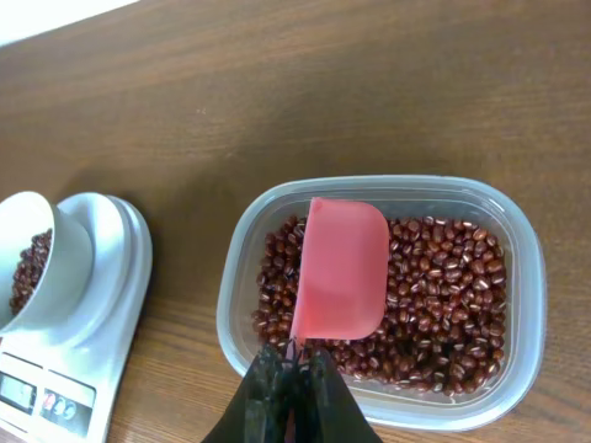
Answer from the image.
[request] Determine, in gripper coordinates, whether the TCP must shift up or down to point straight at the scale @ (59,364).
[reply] down
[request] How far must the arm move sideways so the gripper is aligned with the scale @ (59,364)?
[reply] 206 millimeters to the left
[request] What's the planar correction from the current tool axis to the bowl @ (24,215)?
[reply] 247 millimeters to the left and 71 millimeters down
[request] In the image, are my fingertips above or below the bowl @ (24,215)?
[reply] below
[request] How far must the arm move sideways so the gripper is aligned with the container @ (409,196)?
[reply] 56 millimeters to the right
